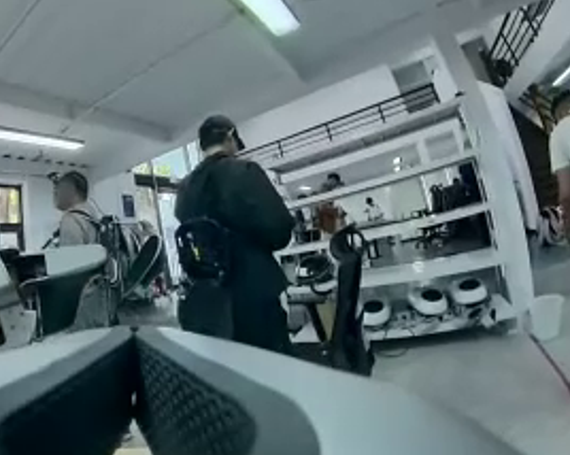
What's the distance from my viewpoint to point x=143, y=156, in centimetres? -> Close to 405 cm.
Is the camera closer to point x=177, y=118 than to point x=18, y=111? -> no
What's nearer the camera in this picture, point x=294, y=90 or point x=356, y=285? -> Point x=356, y=285 is closer to the camera.
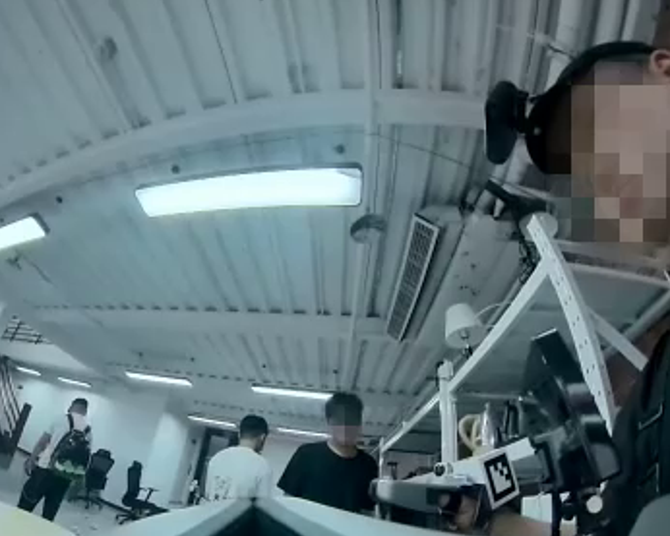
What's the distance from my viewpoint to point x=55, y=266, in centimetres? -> Close to 231 cm.
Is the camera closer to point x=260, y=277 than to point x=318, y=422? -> yes
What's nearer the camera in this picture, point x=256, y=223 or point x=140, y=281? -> Point x=256, y=223 is closer to the camera.
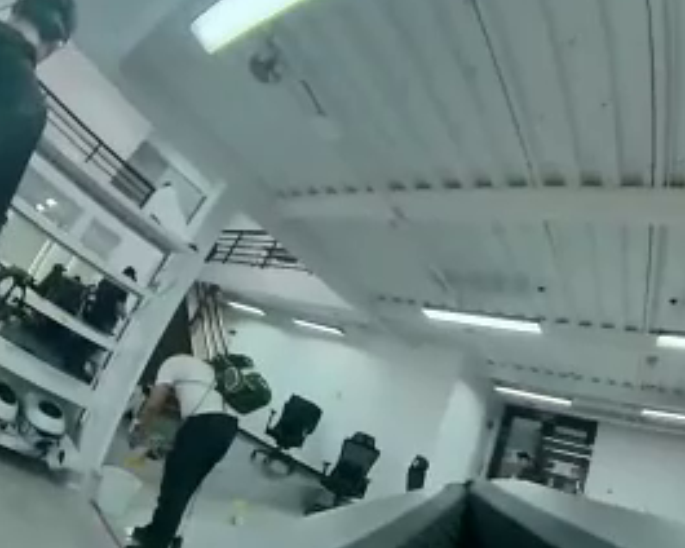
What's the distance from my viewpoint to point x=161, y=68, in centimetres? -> Close to 289 cm.
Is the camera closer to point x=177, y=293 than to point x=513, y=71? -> no
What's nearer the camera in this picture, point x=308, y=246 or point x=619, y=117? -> Point x=619, y=117 is closer to the camera.
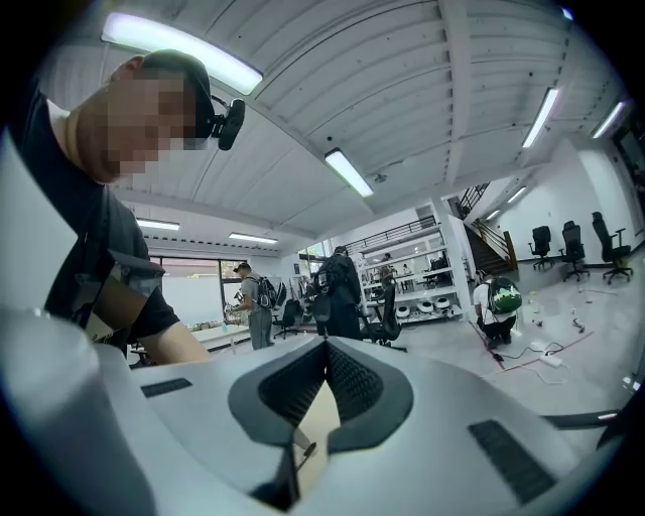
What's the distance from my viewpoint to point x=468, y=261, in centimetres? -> Close to 394 cm.
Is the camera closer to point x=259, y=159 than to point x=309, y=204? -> yes
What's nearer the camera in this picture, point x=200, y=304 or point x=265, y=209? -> Point x=265, y=209 is closer to the camera.
